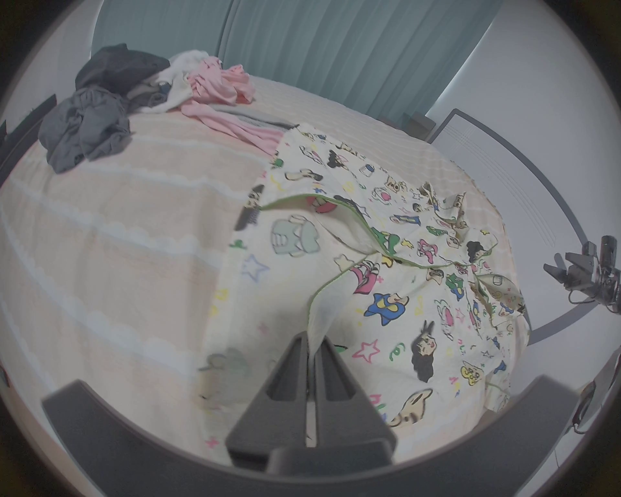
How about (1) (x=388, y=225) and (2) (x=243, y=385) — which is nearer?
(2) (x=243, y=385)

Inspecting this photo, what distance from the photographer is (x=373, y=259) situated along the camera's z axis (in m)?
0.163

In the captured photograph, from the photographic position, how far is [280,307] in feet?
0.381

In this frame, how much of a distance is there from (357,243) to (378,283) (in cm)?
4.5

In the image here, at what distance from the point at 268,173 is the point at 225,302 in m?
0.152

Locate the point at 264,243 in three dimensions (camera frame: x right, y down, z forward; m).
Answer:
(-0.039, -0.004, 0.141)

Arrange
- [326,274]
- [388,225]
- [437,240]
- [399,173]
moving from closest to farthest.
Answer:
[326,274] → [388,225] → [437,240] → [399,173]

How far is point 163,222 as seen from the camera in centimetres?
11.6

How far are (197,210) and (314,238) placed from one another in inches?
4.41

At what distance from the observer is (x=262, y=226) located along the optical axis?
0.489 ft

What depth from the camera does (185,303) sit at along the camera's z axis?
3.69 inches

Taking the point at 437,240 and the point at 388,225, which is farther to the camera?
the point at 437,240

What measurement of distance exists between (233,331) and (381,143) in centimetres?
70.4

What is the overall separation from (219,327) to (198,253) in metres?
0.059

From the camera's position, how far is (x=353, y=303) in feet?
0.445

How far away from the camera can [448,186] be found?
1.585 ft

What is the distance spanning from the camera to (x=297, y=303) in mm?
122

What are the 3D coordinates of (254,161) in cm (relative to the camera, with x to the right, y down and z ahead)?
(-7.2, -11.3, 19.7)

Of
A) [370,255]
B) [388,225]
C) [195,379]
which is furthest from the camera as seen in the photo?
[388,225]

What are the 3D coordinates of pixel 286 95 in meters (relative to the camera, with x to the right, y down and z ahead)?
(-0.093, -0.614, 0.526)

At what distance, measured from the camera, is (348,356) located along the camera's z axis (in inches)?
4.39

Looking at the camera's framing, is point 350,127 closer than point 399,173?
No

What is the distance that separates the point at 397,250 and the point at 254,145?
0.243 metres
